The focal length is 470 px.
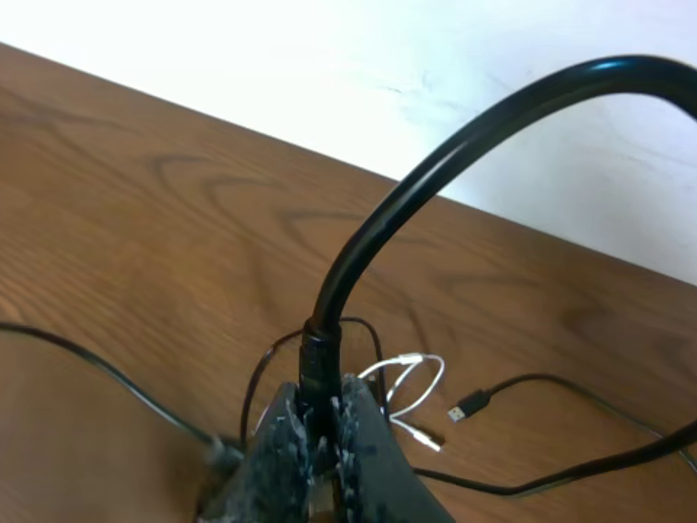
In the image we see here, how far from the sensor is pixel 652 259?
0.53 metres

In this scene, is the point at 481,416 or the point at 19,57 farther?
the point at 19,57

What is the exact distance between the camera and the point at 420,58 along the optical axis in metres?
0.43

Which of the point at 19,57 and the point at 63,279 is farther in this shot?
the point at 19,57

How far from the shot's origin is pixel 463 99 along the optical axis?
1.483 feet

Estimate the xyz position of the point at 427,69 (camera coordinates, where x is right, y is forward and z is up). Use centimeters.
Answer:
(7.2, 44.0, 17.8)

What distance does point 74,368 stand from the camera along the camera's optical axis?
1.589 ft

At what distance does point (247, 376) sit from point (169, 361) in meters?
0.09

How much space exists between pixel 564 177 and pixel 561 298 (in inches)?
5.14

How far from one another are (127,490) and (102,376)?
0.386 feet

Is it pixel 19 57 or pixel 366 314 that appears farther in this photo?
pixel 19 57

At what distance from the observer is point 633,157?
17.12 inches

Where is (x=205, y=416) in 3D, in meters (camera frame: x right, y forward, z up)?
(-0.144, 0.465, -0.156)

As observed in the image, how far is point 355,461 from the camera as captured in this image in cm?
6.8

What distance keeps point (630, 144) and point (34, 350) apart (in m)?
0.63

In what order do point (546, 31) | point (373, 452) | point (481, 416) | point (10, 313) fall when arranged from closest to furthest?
1. point (373, 452)
2. point (546, 31)
3. point (481, 416)
4. point (10, 313)

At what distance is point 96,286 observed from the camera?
0.53 meters

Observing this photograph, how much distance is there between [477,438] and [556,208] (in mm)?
255

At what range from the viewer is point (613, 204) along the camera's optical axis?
0.49 meters

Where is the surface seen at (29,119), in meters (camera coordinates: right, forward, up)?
(-0.459, 0.639, 0.204)

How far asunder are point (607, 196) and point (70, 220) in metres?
0.61

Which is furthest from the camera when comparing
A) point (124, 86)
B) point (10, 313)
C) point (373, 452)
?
point (124, 86)

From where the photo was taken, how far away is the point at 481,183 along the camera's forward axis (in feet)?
1.77
